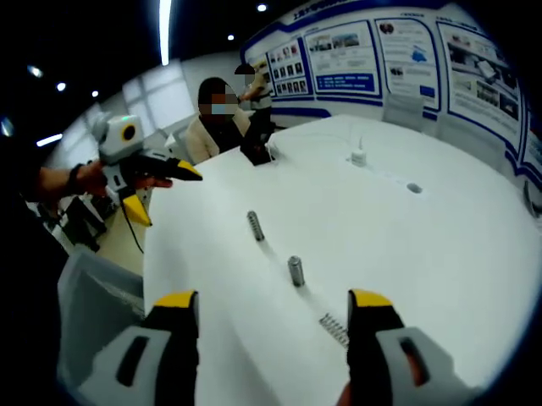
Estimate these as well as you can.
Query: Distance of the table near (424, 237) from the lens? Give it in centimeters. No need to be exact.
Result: 22 cm
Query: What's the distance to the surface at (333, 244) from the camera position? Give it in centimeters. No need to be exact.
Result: 26 cm
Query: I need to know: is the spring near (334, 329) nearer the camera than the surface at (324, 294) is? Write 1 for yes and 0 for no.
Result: 1
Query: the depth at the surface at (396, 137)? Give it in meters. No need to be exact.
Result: 0.57 m
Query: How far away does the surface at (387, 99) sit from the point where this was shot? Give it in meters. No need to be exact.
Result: 1.30 m
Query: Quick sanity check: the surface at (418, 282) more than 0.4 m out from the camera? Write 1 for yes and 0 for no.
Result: 0
